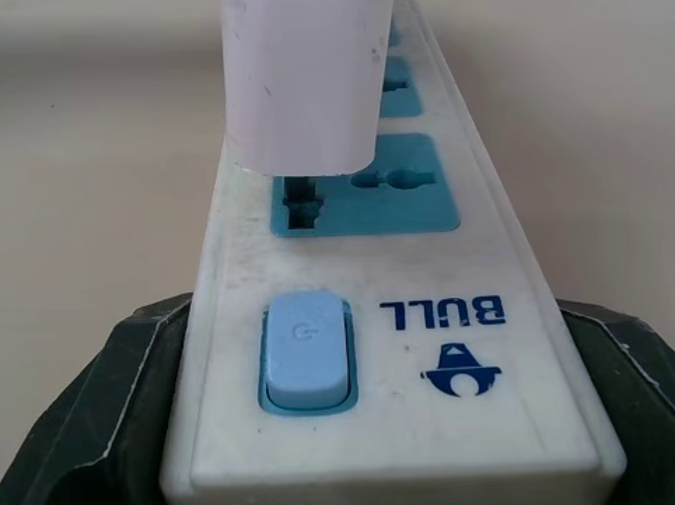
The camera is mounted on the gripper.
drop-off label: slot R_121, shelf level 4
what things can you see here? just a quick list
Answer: power strip, white rounded object, black gripper fingers
Which is closest to the camera between the point at (x=418, y=460) and the point at (x=504, y=218)?
Answer: The point at (x=418, y=460)
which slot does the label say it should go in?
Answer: R_121
Camera-wise, the point seen at (x=303, y=42) or the point at (x=482, y=207), which is closer?
Answer: The point seen at (x=303, y=42)
How far away does the power strip seen at (x=371, y=346) sit from the point where this was shot, in inches?
Answer: Roughly 3.0 inches
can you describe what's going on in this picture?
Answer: a white power strip with blue sockets and a blue switch sits between two dark gripper fingers, over a plain pale surface. a smooth white object comes down from the top and covers part of the sockets. there's a dark blue logo printed upside down near the switch.
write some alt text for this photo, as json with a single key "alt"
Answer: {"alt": "a white power strip with blue sockets between two black gripper fingers, with a white object over part of it"}
